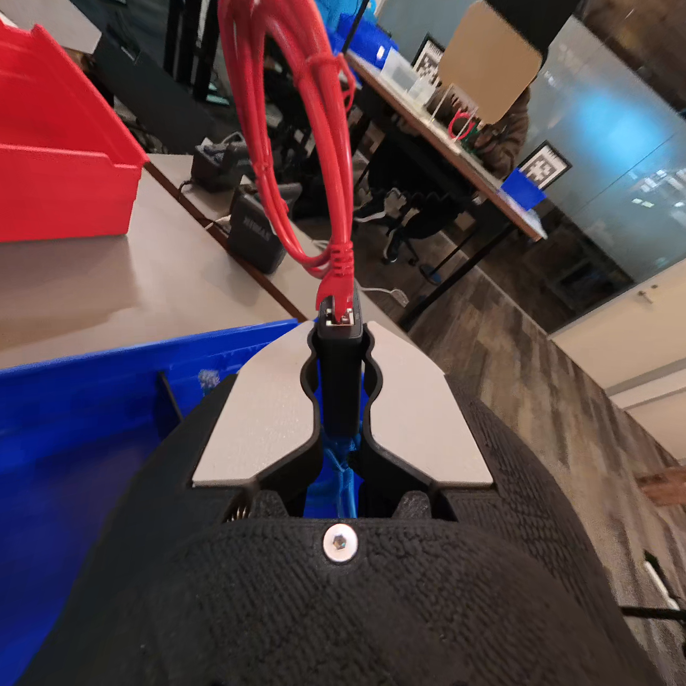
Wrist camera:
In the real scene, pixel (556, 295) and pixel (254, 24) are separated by 4.04 metres, point to point.
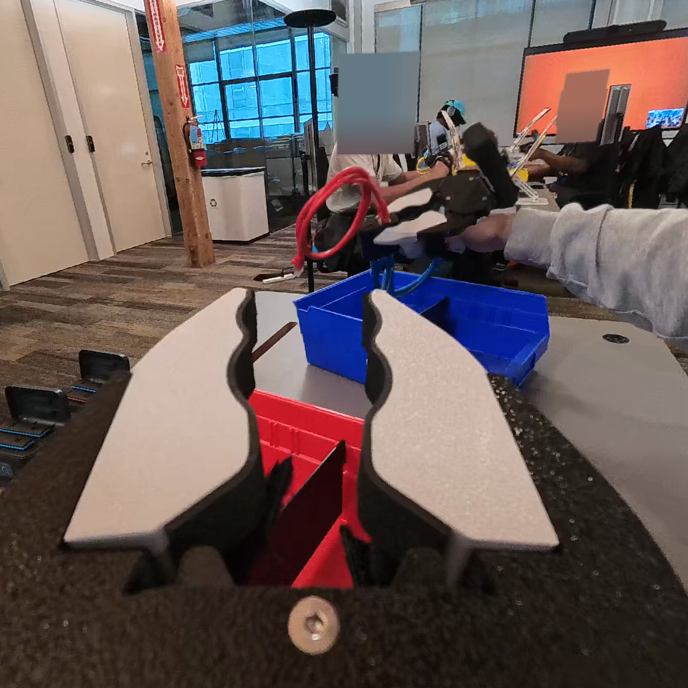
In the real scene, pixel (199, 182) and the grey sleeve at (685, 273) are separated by 3.79 metres, point to point.
